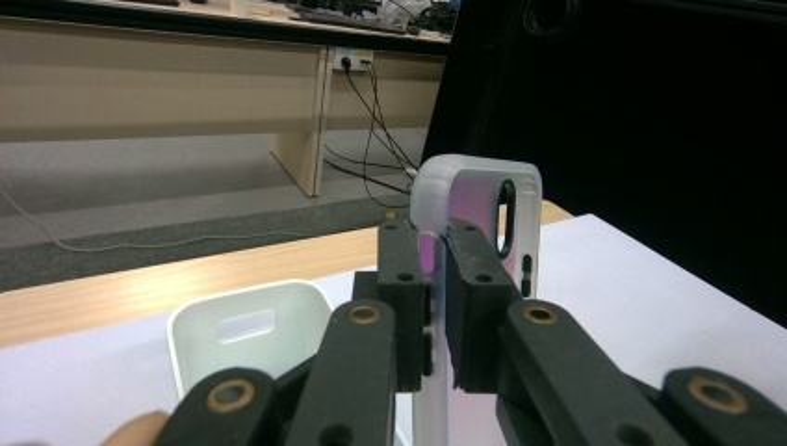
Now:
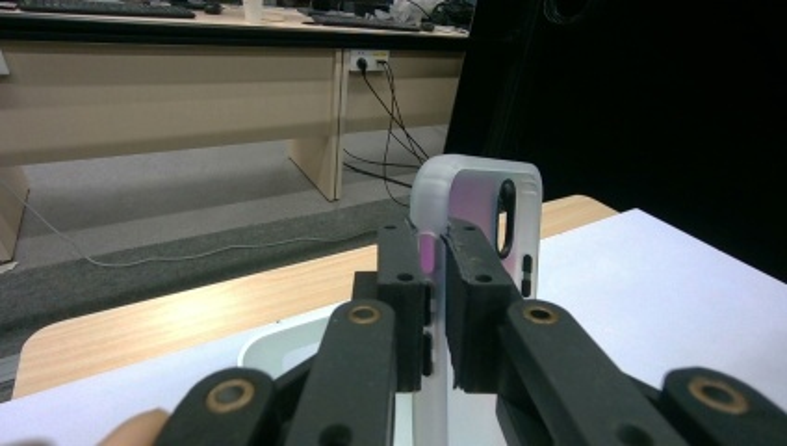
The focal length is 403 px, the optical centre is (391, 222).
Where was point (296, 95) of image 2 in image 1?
[278, 90]
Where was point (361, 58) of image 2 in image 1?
[345, 57]
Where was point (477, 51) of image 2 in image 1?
[458, 57]
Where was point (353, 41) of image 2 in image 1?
[338, 40]
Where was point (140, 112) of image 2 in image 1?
[118, 97]
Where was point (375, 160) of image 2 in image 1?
[356, 159]
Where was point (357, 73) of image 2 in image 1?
[340, 71]
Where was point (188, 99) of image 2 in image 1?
[168, 87]
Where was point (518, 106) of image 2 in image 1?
[496, 113]
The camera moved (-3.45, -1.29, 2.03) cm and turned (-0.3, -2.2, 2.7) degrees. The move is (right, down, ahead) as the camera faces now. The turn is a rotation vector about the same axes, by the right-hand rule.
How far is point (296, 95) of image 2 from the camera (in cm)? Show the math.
Same point in image 1: (278, 90)
Lens distortion: small
With the camera's turn undone = (278, 90) rotated by (0.3, 2.2, -2.7) degrees = (288, 94)
Disparity in x = 288 - 296 = -8 px, too small to triangulate
Depth by eye ~ 155.9 cm
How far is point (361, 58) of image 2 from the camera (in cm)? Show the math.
Same point in image 1: (345, 57)
Lens distortion: small
With the camera's turn undone = (345, 57) rotated by (0.3, 2.2, -2.7) degrees = (353, 57)
Disparity in x = 353 - 361 = -8 px, too small to triangulate
Depth by eye ~ 156.3 cm
